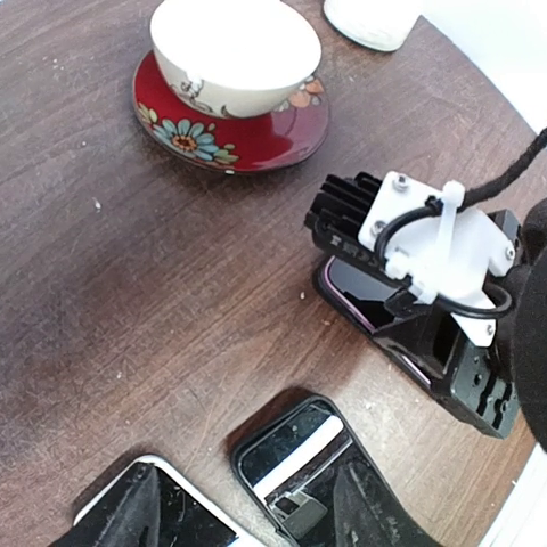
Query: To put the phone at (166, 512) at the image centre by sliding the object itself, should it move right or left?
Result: right
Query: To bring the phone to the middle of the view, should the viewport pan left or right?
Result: left
